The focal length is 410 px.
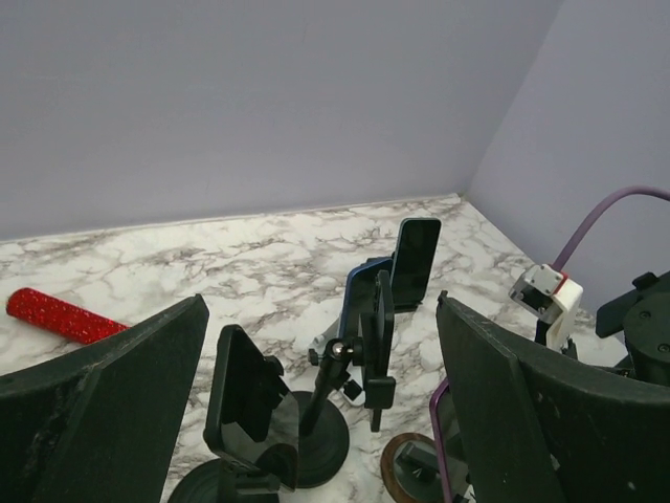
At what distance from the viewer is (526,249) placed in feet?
3.131

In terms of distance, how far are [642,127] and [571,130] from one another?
0.127 meters

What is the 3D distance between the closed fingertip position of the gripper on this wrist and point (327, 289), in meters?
0.535

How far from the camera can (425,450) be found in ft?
1.610

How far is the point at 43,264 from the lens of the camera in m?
0.584

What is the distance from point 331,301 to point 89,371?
588mm

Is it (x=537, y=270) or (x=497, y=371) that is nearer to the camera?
(x=497, y=371)

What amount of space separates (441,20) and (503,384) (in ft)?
2.521

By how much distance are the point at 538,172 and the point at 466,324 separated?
90.8cm

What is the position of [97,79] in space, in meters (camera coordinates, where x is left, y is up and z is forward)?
(0.313, 0.231, 0.528)

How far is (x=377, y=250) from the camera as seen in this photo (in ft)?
2.610

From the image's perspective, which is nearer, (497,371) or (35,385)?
(35,385)

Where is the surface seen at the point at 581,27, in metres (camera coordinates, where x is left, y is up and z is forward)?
(-0.469, 0.440, 0.780)

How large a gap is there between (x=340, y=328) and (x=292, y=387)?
110mm

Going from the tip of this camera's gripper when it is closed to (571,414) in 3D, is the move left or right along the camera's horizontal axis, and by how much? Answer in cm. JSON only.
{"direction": "right", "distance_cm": 4.4}

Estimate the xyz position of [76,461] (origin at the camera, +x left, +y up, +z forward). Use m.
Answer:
(0.049, -0.038, 0.075)

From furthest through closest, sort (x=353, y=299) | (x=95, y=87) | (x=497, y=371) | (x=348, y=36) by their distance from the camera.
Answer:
(x=348, y=36), (x=95, y=87), (x=353, y=299), (x=497, y=371)

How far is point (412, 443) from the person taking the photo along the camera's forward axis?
0.491 m

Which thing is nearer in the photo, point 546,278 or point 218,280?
point 546,278

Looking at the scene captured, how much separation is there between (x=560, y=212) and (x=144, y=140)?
812 mm

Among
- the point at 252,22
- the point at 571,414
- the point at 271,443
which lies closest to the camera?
the point at 571,414

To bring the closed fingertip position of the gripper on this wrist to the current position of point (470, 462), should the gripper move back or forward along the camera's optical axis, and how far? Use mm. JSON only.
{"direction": "back", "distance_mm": 34}

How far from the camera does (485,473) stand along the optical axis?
103 millimetres

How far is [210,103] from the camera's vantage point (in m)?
0.618

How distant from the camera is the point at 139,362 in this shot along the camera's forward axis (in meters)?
0.099

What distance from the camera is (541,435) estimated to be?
2.96 inches

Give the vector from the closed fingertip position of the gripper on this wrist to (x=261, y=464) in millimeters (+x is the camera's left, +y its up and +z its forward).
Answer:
(39, -106, 95)
